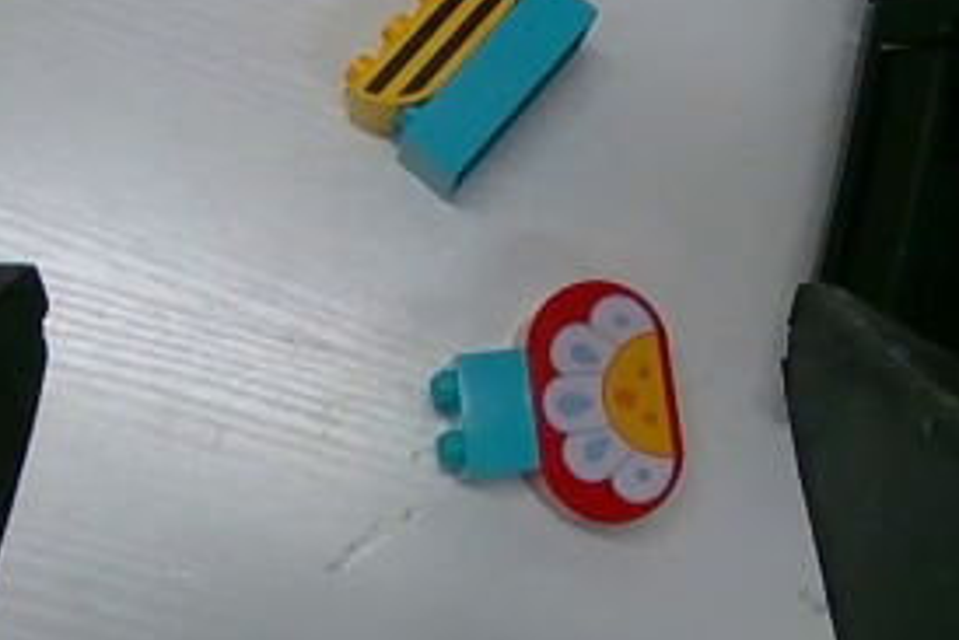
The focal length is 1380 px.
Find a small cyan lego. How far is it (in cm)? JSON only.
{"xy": [488, 407], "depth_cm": 35.7}
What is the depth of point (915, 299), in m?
0.368
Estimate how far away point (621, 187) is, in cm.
40.8
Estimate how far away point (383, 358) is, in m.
0.389
